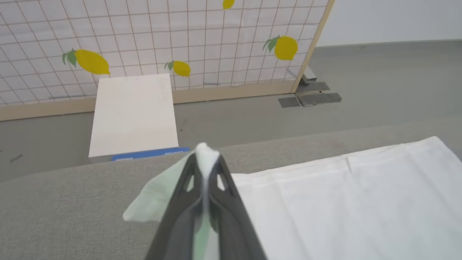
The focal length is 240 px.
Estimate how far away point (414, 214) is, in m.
0.277
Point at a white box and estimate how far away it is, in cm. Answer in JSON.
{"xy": [133, 115], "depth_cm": 67.3}
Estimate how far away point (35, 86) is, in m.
0.732
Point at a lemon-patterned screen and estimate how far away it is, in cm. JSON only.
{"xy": [104, 35], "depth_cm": 63.7}
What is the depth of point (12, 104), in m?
0.775
